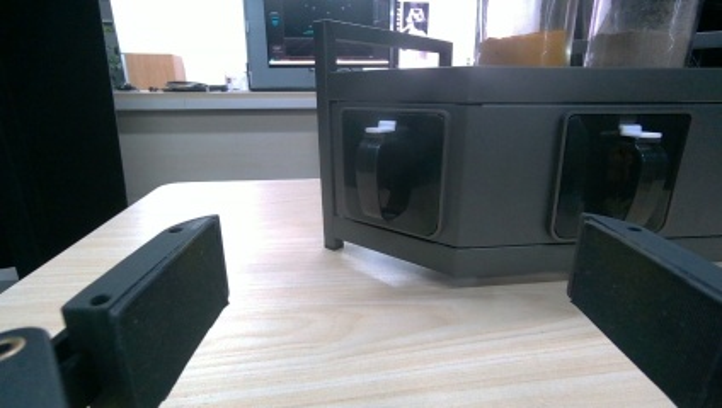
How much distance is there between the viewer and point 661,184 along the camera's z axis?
0.209m

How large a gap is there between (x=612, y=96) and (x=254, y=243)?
26.6 centimetres

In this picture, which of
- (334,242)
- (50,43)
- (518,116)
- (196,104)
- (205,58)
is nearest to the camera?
(518,116)

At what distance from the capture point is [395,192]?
9.05 inches

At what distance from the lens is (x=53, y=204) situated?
1.171 m

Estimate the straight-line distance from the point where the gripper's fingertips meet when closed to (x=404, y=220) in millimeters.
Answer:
130

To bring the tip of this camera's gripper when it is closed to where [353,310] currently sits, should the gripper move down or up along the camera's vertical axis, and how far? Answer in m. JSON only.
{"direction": "down", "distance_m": 0.050}

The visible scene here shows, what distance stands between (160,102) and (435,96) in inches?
59.65

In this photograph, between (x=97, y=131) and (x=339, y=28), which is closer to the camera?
(x=339, y=28)

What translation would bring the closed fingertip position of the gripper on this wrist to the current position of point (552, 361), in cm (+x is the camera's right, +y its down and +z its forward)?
(7.7, 6.3, 5.2)

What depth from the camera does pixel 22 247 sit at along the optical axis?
110.7cm

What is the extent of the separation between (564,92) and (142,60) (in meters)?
3.876

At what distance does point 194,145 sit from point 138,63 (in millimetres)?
2377

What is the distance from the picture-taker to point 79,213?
119.9 centimetres

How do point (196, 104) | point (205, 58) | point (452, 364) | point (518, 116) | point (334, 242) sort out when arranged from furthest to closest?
point (205, 58) > point (196, 104) > point (334, 242) > point (518, 116) > point (452, 364)

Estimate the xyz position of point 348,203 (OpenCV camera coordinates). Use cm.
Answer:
(-0.9, -0.1, 26.8)

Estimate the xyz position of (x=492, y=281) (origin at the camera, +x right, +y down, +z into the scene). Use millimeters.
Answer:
(87, 51, 244)

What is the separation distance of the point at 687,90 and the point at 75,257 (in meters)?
0.447

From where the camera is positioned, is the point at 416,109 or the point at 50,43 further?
the point at 50,43

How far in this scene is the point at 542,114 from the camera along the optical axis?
0.214 meters

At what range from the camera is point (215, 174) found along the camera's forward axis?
1.574 meters

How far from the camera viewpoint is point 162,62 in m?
3.289

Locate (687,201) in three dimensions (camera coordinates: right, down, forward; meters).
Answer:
(0.216, -0.002, 0.243)

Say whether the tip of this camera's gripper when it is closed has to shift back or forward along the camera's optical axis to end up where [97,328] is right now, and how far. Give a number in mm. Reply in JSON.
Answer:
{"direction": "back", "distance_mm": 56}

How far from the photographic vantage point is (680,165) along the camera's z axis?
0.774ft

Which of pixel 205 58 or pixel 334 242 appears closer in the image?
pixel 334 242

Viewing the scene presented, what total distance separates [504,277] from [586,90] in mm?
126
